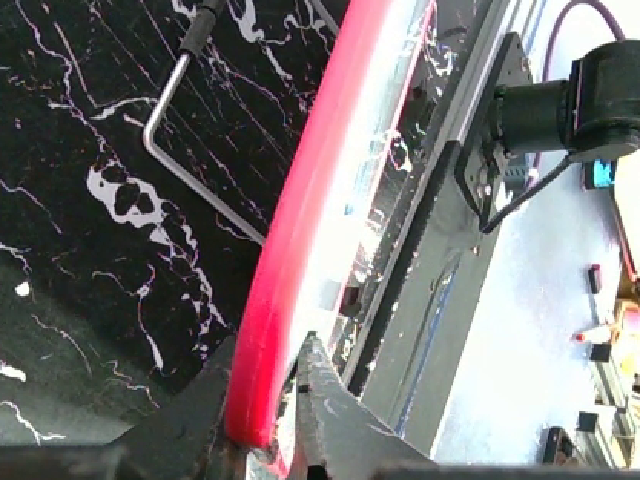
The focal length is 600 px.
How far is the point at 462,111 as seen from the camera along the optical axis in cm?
54.6

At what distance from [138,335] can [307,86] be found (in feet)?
0.615

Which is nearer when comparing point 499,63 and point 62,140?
point 62,140

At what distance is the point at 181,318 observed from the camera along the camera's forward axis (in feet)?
0.951

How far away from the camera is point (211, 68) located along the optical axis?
308mm

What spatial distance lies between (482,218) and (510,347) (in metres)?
0.159

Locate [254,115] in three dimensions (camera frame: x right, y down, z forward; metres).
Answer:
(-0.037, -0.068, 0.333)

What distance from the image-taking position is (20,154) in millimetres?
227

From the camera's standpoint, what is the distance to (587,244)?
86.4cm

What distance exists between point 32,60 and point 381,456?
21.8 centimetres

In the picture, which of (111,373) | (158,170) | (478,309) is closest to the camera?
(111,373)

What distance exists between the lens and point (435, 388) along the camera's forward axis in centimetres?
49.6

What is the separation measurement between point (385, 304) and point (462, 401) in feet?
0.510

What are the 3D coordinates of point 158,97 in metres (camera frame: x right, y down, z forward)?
(-0.076, -0.067, 0.281)

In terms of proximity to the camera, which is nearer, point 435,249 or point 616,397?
point 435,249

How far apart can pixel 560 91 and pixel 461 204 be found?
130mm

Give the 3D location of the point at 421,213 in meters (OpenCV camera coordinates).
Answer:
(0.080, -0.020, 0.490)

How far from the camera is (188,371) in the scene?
0.292m

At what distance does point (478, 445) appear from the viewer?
570mm

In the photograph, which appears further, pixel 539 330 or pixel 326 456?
pixel 539 330

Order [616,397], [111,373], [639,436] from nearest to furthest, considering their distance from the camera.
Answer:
1. [111,373]
2. [616,397]
3. [639,436]

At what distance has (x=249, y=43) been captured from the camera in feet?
1.086

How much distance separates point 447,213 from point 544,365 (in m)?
0.309
